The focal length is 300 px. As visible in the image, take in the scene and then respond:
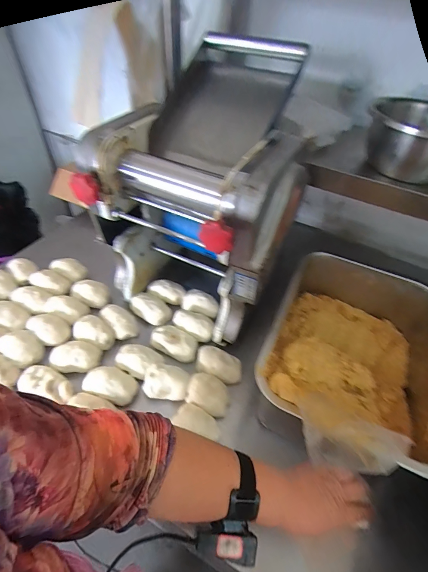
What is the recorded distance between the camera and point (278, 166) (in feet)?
1.31

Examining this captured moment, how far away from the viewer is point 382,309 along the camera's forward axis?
630mm

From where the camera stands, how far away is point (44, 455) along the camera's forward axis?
0.678ft

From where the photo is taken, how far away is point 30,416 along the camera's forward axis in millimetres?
216

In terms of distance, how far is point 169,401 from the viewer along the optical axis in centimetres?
52.1

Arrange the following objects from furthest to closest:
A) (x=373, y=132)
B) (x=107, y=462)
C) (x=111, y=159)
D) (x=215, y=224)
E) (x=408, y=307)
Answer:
(x=408, y=307), (x=373, y=132), (x=111, y=159), (x=215, y=224), (x=107, y=462)

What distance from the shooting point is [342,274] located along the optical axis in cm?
60.3

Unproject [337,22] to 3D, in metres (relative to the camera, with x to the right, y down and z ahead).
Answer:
(0.335, -0.715, 0.816)

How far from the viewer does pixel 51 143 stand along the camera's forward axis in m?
1.20

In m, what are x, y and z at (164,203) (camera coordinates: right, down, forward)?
(-0.078, -0.129, 0.471)

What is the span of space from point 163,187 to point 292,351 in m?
0.31

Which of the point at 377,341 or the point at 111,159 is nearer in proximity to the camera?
the point at 111,159

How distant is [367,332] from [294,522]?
374 millimetres

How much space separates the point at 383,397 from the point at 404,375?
3.38 inches

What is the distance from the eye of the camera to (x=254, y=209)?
1.186 ft

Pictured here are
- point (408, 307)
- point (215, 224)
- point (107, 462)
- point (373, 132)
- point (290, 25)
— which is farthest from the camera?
point (290, 25)

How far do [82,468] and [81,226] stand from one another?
75.5 centimetres

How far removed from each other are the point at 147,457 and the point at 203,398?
0.720 ft

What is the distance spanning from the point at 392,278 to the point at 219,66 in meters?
0.52

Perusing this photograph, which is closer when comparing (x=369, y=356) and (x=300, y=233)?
(x=369, y=356)

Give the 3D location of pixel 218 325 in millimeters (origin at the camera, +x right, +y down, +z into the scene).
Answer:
(9, 75, 570)

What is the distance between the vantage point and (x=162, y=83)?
23.55 inches
